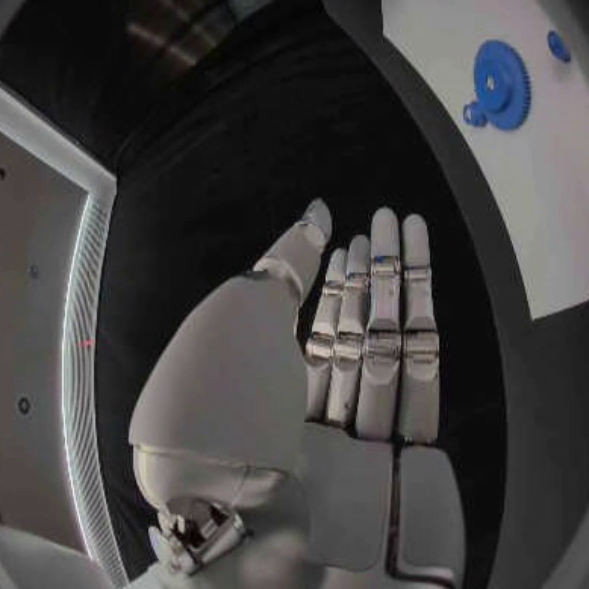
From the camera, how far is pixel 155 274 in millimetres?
866

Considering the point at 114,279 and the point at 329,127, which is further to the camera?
the point at 114,279

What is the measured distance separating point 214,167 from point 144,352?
2.612ft

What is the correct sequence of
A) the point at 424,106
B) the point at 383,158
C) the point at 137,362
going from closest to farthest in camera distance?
the point at 424,106, the point at 383,158, the point at 137,362

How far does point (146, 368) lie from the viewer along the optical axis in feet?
2.656

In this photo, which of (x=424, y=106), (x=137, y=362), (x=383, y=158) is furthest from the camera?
(x=137, y=362)

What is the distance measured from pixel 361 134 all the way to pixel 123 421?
5.279 ft

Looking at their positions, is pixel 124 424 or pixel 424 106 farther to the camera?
pixel 124 424

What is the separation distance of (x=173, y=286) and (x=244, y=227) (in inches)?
15.70

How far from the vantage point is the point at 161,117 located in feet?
3.213

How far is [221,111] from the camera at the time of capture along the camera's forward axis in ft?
2.937

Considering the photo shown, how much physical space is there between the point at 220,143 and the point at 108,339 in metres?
1.154

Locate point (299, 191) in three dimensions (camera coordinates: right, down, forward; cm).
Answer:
(1.8, -29.4, 69.5)

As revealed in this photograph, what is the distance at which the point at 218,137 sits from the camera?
2.858 feet

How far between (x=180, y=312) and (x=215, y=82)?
3.591ft

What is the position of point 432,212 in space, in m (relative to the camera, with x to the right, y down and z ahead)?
(0.392, -0.186, 0.492)

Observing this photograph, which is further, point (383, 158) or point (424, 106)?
point (383, 158)

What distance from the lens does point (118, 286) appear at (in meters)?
0.966

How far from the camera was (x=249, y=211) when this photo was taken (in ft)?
2.444

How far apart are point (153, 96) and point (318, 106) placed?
1.032 meters

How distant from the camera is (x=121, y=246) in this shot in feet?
3.322

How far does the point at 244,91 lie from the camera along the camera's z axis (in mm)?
867

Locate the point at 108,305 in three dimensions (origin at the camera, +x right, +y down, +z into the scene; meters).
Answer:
(-1.199, 0.047, 0.983)
